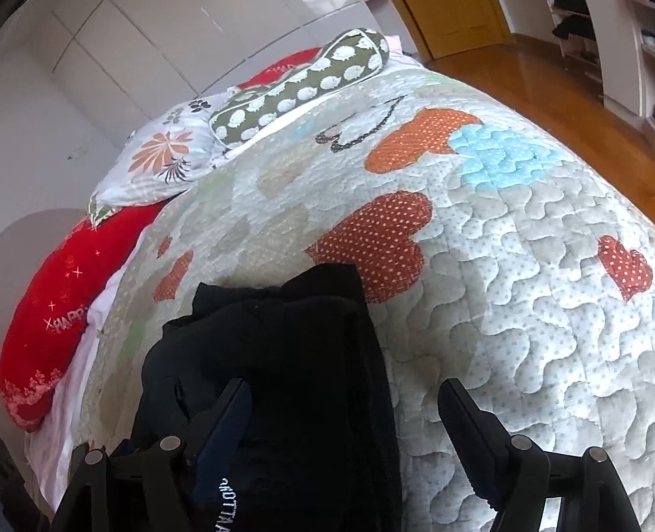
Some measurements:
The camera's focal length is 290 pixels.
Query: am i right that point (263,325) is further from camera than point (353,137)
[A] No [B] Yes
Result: A
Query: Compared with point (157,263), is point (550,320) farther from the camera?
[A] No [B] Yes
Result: A
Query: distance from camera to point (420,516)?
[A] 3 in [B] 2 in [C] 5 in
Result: A
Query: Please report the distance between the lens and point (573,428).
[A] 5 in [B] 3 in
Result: B
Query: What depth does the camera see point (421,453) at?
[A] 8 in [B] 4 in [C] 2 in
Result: B
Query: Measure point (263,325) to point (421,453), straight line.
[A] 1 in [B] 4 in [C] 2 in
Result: B
